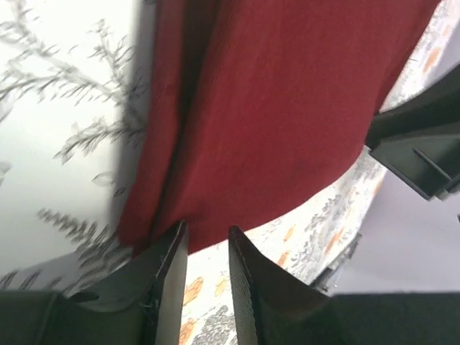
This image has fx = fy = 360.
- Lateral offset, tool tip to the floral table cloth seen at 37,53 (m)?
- 0.037 meters to the left
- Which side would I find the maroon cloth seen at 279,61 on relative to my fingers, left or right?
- right
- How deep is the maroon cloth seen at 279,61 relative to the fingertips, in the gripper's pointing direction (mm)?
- 37 millimeters
